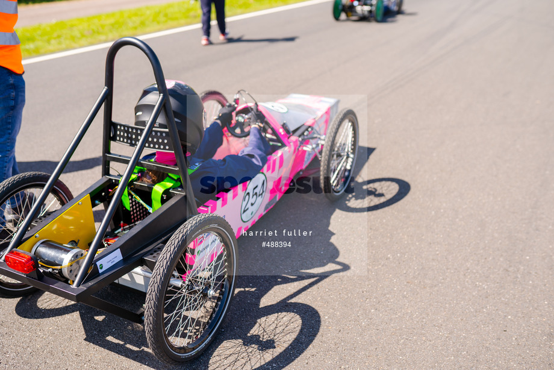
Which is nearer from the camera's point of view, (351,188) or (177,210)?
(177,210)

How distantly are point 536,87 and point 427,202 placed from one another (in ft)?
16.9

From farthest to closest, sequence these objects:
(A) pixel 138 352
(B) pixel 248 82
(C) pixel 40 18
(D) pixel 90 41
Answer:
1. (C) pixel 40 18
2. (D) pixel 90 41
3. (B) pixel 248 82
4. (A) pixel 138 352

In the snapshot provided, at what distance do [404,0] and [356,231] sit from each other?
15305 millimetres

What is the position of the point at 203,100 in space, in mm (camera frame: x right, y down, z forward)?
(-731, -839, 4320)

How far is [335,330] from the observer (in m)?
2.82

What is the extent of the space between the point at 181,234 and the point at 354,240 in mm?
1875

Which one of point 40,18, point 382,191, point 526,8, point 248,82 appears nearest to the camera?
point 382,191

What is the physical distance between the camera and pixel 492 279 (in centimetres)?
332

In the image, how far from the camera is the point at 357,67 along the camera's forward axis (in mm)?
8594

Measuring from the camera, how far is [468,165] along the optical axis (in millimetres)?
5066

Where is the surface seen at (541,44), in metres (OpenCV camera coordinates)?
(6.62, -3.52, 10.90)

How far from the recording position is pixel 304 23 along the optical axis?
12281 millimetres

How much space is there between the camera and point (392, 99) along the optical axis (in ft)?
23.3

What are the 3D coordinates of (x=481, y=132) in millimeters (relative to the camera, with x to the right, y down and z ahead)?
(2800, -722, 5969)

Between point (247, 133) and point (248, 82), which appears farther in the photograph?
point (248, 82)

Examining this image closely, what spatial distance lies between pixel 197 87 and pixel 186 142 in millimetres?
4407

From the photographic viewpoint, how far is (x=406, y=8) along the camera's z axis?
15.1 meters

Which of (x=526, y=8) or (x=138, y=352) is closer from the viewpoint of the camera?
(x=138, y=352)

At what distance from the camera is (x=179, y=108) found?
2.90m

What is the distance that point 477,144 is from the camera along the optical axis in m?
5.60

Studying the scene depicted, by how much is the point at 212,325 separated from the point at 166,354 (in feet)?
1.38

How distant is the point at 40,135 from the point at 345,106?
4201 millimetres
